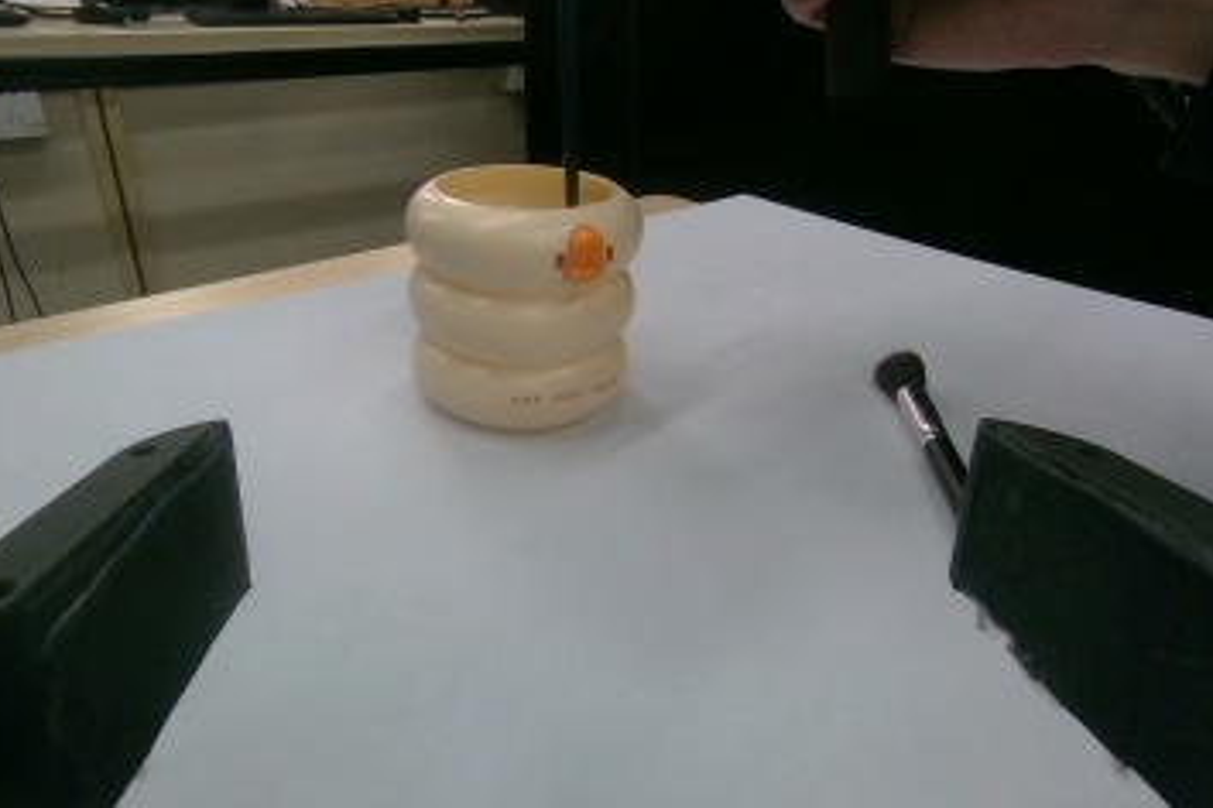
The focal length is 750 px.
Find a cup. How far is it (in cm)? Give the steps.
Location: (522, 292)
Edges: (409, 297), (632, 297)
Apparent size = 632 - 409 = 223 px
Real size ≈ 9.6 cm
Depth = focal length · real size / apparent size = 750 · 9.6 / 223 = 32.3 cm
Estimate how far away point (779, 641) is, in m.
0.23
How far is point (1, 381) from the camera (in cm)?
35.5
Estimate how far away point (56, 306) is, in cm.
136.7
